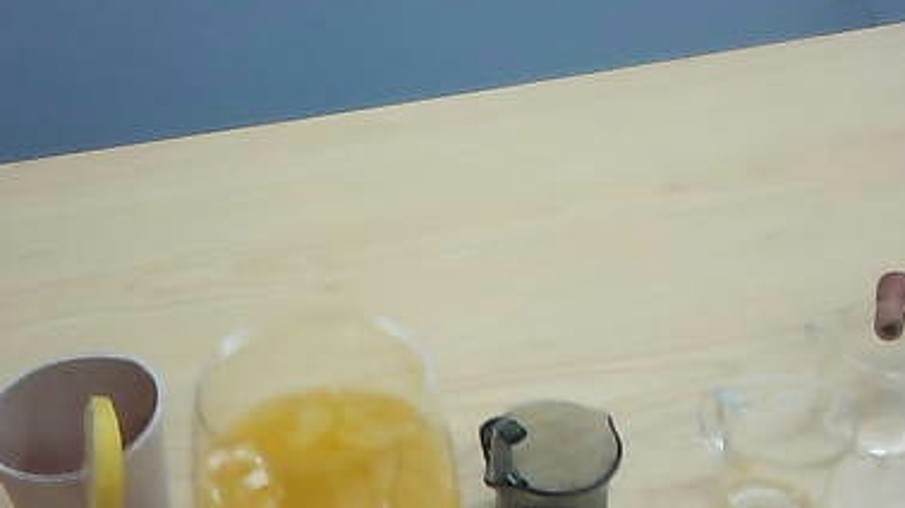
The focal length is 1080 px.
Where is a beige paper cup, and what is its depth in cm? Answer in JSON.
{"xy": [34, 420], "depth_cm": 47.1}
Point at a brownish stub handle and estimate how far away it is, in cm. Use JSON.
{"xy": [896, 288], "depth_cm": 58.5}
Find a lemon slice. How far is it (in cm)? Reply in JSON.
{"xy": [101, 432], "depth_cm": 39.3}
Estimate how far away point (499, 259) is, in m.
0.689
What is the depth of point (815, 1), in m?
2.304
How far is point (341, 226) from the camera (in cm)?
72.3
